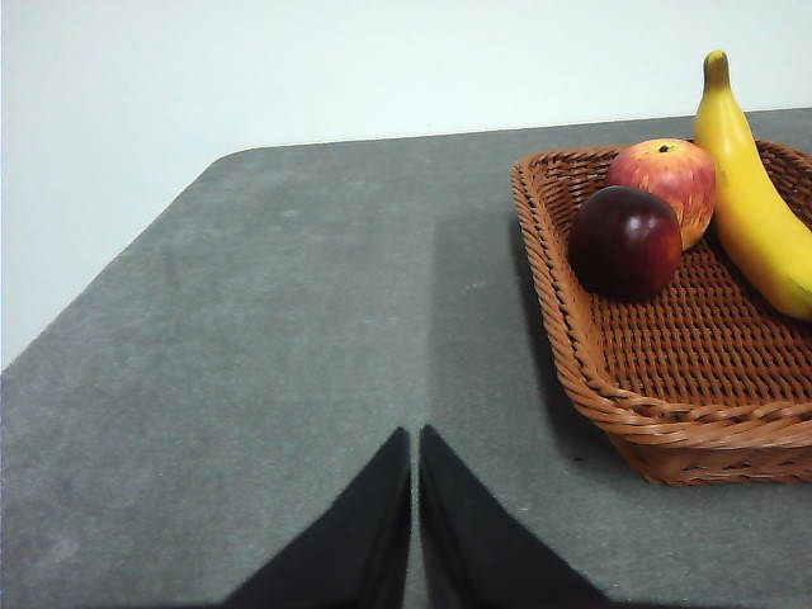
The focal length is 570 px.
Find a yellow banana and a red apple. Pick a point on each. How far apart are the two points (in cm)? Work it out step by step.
Yellow banana: at (768, 241), depth ~ 32.6 cm
Red apple: at (673, 168), depth ~ 35.3 cm
Gap across the image ~ 6.3 cm
Depth gap = 35.3 - 32.6 = 2.7 cm
Distance = sqrt(gap across the image**2 + depth gap**2) = sqrt(6.3**2 + 2.7**2) = 6.9 cm
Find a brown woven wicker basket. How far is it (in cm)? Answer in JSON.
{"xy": [694, 374], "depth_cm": 29.2}
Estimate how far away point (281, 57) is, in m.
0.663
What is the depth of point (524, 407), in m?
0.297
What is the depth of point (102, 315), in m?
0.413
